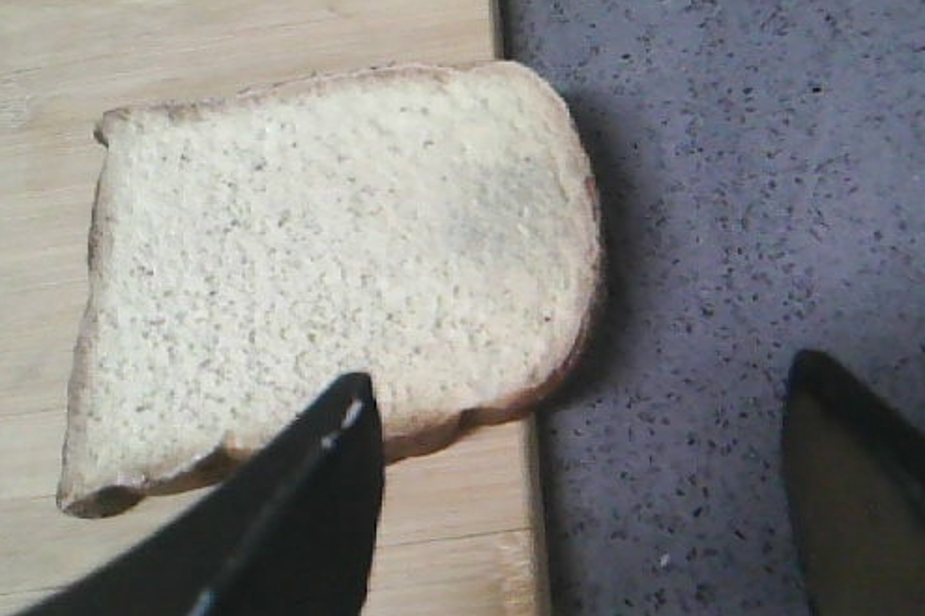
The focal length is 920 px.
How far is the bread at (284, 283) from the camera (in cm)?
24.7
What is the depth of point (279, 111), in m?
0.27
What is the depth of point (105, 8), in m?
0.31
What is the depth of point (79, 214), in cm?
28.2
